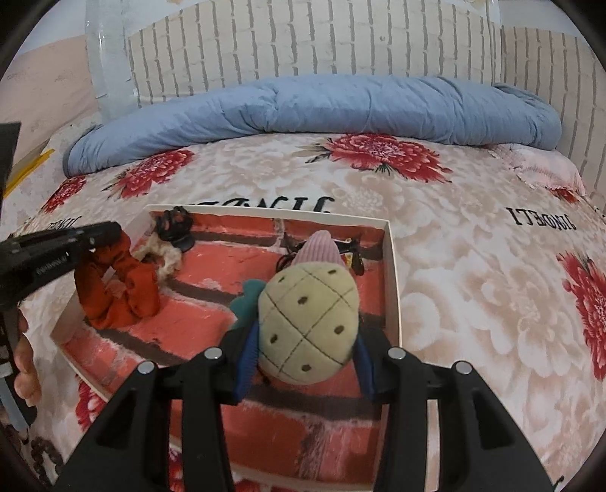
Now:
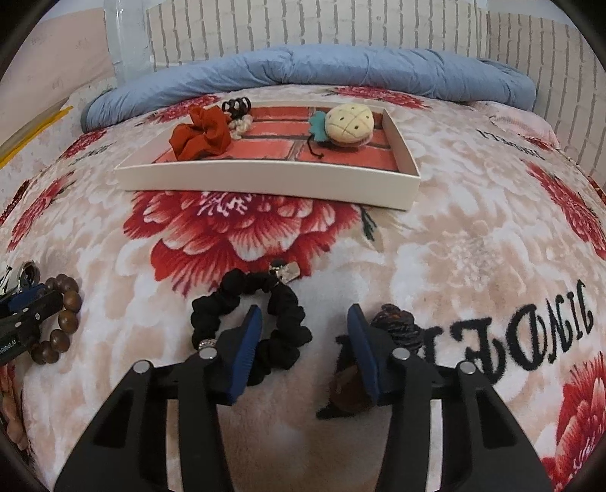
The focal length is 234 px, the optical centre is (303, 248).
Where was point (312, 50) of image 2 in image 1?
[302, 86]
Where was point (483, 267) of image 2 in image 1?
out of view
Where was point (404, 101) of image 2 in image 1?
[416, 165]
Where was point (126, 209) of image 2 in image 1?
[73, 384]
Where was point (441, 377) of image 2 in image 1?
on the gripper
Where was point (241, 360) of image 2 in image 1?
on the gripper
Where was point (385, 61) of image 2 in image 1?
[391, 99]
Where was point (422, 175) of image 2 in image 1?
hidden
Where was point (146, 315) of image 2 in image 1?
out of view
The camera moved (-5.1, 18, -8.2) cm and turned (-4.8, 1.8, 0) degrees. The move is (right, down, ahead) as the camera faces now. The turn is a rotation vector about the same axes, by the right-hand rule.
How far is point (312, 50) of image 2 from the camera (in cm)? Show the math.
In image 1: (302, 86)
Lens distortion: too large to triangulate
Estimated depth: about 58.5 cm
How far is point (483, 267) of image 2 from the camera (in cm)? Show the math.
In image 1: out of view, so can't triangulate
Estimated depth: about 14.0 cm
